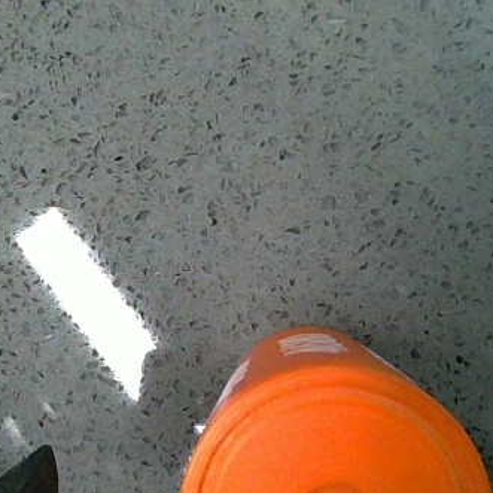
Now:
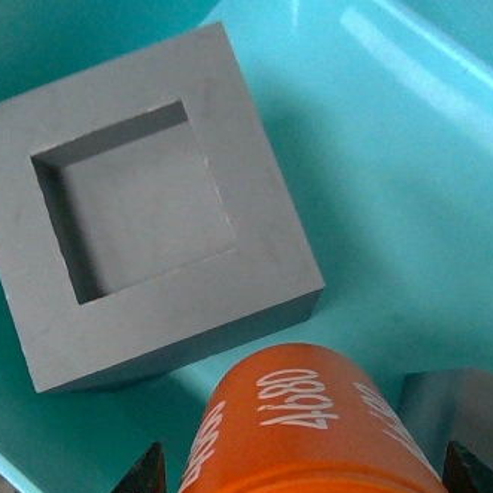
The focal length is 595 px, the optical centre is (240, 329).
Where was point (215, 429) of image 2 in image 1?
moved
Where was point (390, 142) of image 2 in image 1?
out of view
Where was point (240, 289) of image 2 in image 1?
out of view
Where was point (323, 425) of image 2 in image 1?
moved
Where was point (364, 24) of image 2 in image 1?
out of view
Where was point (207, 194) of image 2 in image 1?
out of view
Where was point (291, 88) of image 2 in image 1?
out of view
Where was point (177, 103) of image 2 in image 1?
out of view
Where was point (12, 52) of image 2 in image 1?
out of view
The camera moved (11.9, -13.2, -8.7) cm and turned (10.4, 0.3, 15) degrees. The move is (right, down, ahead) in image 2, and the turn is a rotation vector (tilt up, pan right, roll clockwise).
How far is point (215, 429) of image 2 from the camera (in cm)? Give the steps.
In image 1: it moved, so can't triangulate
Depth ≈ 9.8 cm
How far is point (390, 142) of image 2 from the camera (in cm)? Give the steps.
In image 1: out of view, so can't triangulate
Depth ≈ 25.8 cm
